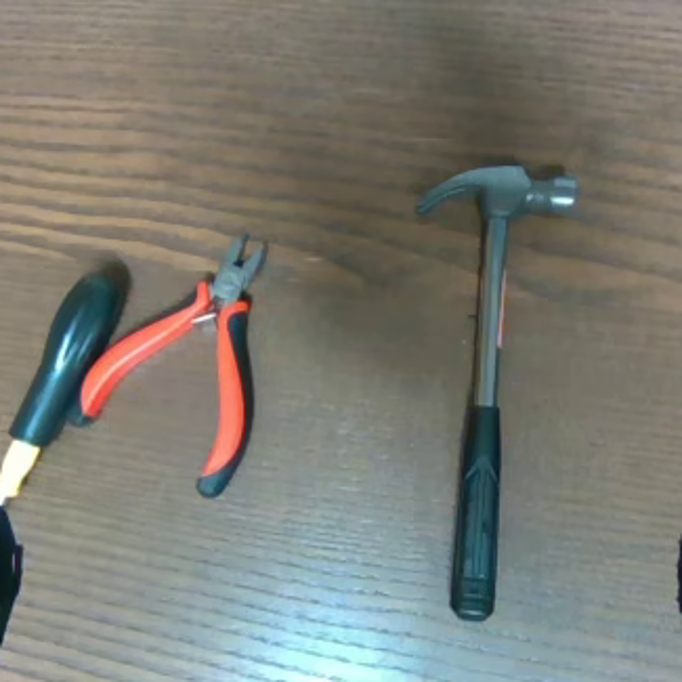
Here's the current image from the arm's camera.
**Question:** Compute the distance along the gripper's forward axis from the finger tips to the hammer. In centimetres, please.
**Answer:** about 21.1 cm

**Question:** Compute the distance along the gripper's forward axis from the finger tips to the screwdriver. In centimetres, please.
**Answer:** about 18.2 cm

**Question:** Compute the distance along the gripper's forward axis from the finger tips to the black grip near [479, 485]. In centimetres, please.
**Answer:** about 14.0 cm

**Question:** Tell me if the black grip near [479, 485] is further right than the fingers.
**Answer:** yes

**Question:** Lateral offset, tool tip to the hammer, in centimetres?
**Answer:** right by 6.8 cm

